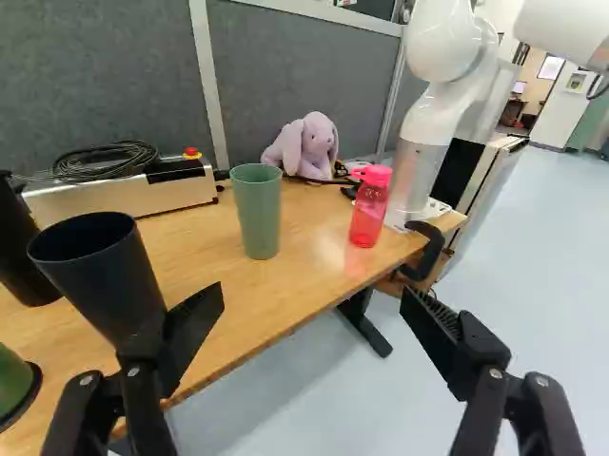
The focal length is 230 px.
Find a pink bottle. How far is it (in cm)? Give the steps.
Pixel: (368, 210)
Endpoints: (368, 247), (371, 165)
Apparent size = √((371 - 368)² + (247 - 165)²) = 82 px
Actual size ≈ 17.1 cm
Depth = focal length · actual size / apparent size = 230 · 17.1 / 82 = 48.0 cm
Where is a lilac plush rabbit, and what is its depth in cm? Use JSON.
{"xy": [307, 146], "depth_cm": 67.9}
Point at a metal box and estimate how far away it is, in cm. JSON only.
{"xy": [124, 193], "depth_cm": 47.6}
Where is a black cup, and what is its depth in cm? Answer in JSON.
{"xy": [101, 275], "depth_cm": 20.8}
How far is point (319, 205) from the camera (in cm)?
63.8
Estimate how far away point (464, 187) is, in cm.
110.0
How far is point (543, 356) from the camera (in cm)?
102.3
